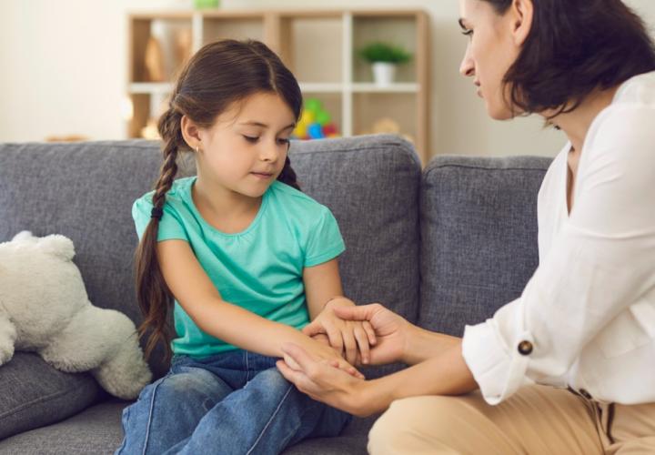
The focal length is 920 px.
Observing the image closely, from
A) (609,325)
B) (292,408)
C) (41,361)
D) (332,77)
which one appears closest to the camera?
(609,325)

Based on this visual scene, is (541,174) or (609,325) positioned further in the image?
(541,174)

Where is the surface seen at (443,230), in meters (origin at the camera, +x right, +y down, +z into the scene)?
(0.24, 0.01, 1.88)

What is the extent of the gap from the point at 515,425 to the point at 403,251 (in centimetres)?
68

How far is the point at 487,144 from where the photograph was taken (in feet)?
16.2

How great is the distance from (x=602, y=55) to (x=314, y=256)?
0.65 meters

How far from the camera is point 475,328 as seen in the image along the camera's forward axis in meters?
1.22

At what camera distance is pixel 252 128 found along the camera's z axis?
1650mm

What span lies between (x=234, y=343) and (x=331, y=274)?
0.79 ft

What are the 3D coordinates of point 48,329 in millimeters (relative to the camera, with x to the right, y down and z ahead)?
(-527, 194, 1735)

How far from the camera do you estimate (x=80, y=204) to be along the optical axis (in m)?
1.99

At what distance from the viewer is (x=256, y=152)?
165 cm

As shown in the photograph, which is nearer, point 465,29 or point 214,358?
point 465,29

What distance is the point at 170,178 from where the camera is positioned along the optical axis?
1730 mm

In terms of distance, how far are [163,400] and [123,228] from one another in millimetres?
573

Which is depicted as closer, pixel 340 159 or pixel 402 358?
pixel 402 358

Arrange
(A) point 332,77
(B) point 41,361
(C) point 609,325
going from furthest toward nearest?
(A) point 332,77, (B) point 41,361, (C) point 609,325

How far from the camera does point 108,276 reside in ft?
6.39

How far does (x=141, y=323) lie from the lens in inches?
76.0

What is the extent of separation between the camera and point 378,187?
6.23ft

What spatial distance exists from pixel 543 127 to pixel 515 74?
13 cm

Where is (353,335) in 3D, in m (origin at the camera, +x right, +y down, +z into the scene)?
(0.04, 0.18, 1.53)

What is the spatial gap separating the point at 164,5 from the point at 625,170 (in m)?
4.46
